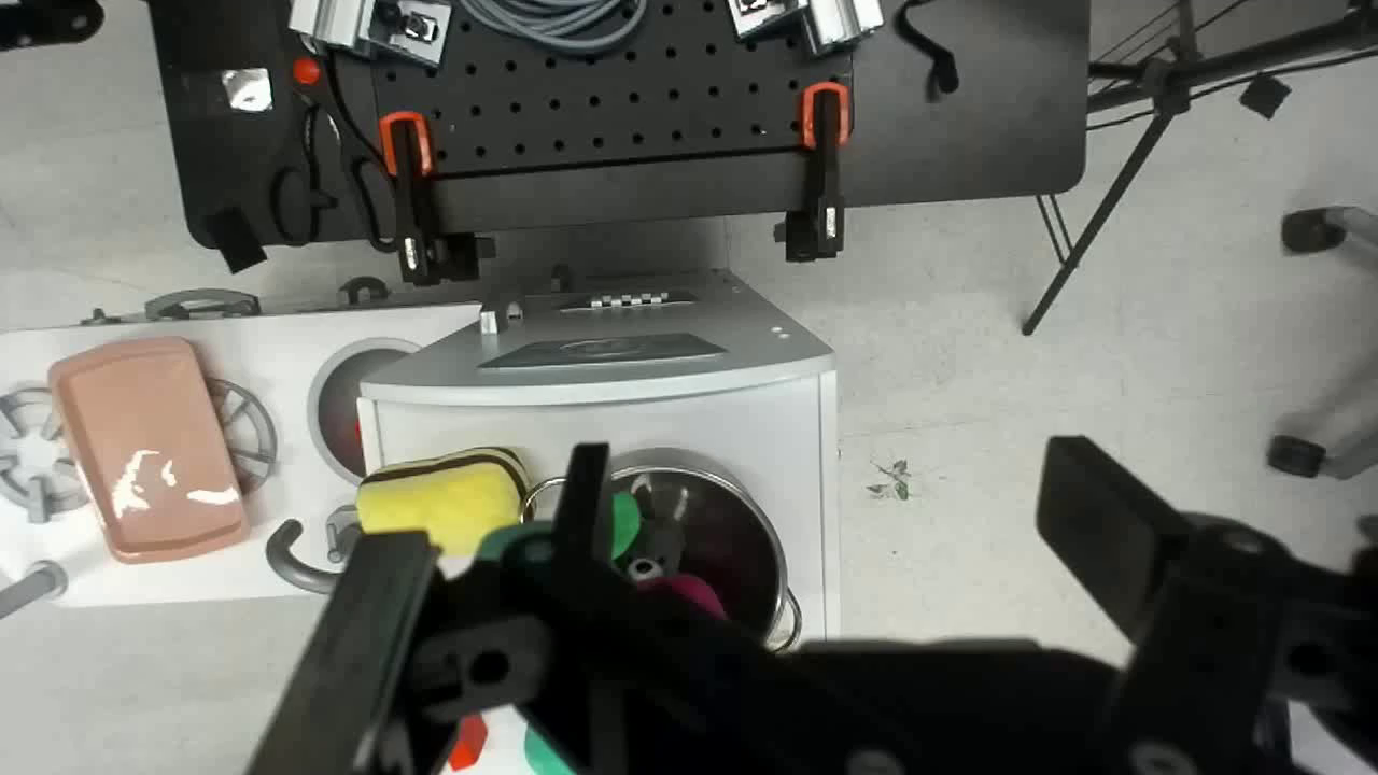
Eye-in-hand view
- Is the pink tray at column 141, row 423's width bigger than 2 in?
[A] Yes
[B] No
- A
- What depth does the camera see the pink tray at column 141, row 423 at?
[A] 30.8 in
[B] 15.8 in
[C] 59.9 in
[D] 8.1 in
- A
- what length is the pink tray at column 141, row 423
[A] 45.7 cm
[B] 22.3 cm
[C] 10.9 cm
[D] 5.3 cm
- B
